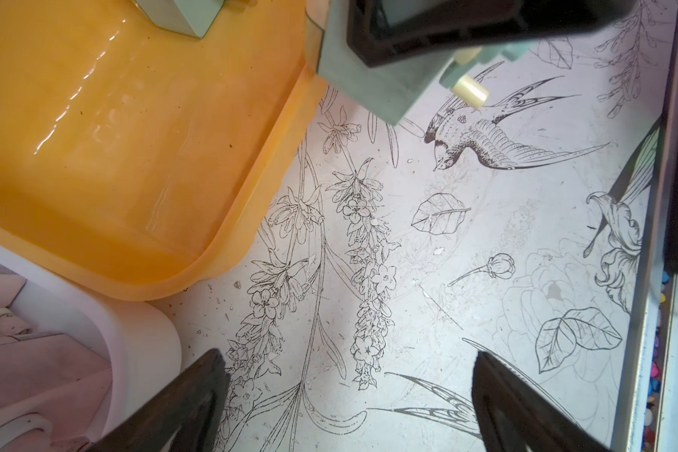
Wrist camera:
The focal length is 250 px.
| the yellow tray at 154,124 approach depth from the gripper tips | 176mm |
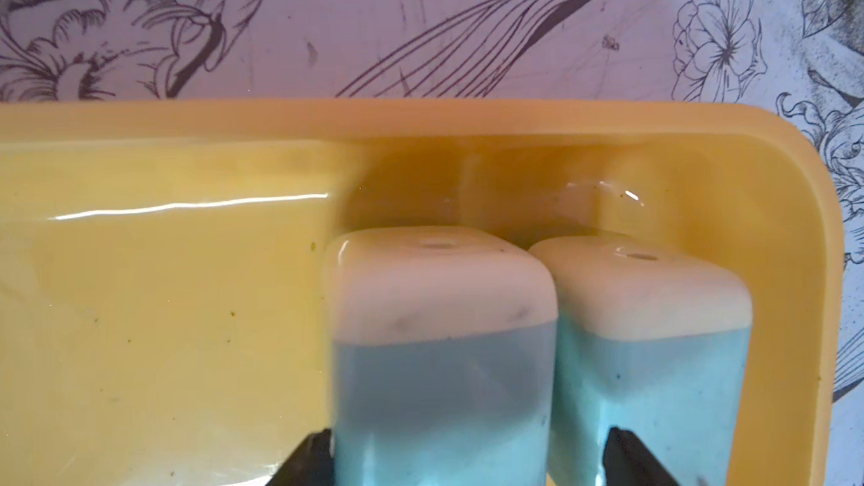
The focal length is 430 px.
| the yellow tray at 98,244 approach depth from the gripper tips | 59mm |
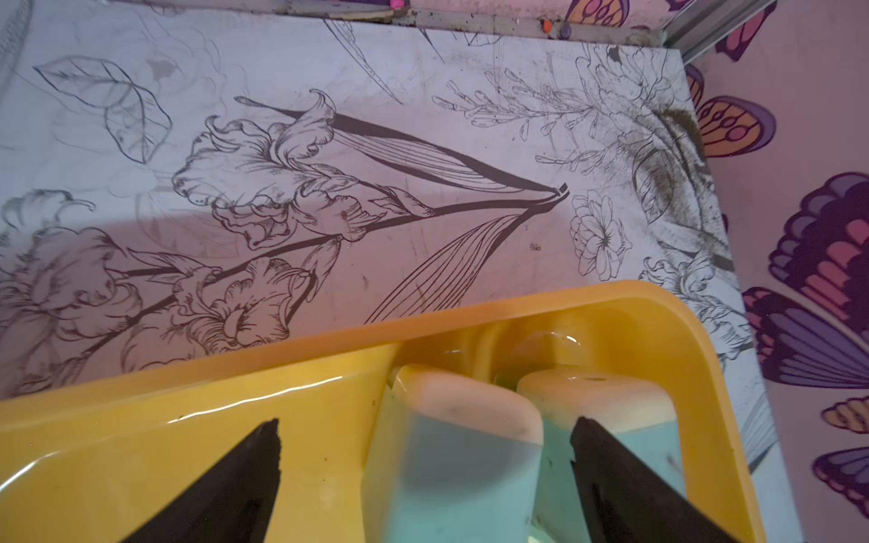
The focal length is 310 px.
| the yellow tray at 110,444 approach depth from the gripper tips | 28mm |
